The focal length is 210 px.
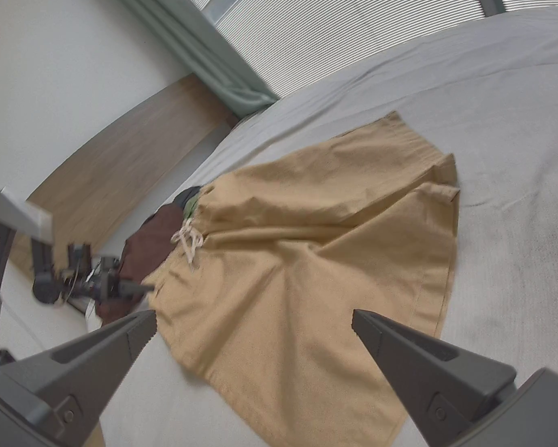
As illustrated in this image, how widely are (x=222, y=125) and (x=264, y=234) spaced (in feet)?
4.00

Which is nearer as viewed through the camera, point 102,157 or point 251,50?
point 102,157

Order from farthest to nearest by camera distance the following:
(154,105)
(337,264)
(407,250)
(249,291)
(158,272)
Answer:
(154,105), (158,272), (249,291), (337,264), (407,250)

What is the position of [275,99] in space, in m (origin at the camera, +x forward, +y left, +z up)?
(1.143, 0.009, 0.740)

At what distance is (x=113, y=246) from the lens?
0.78 m

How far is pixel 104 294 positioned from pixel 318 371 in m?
0.39

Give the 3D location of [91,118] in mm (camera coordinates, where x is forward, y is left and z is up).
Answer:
(700, 903, 501)

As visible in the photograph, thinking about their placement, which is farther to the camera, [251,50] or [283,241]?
[251,50]

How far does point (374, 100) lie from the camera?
1.342ft

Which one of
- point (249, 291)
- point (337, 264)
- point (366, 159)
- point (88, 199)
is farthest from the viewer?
point (88, 199)

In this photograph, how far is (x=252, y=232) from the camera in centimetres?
29.5

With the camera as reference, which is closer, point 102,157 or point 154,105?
point 102,157

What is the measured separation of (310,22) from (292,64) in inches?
10.11

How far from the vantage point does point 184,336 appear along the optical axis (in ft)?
0.80

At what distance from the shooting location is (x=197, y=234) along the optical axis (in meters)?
0.40

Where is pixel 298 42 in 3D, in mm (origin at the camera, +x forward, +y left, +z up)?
(887, -133, 950)

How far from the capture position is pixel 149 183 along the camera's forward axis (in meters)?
0.90

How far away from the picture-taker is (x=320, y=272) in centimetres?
18.7

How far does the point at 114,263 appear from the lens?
35.6 cm

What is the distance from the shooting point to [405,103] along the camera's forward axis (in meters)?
0.33

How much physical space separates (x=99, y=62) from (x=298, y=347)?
146.5 cm

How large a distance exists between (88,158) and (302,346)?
109.6 cm

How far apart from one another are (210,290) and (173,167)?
92.8 centimetres
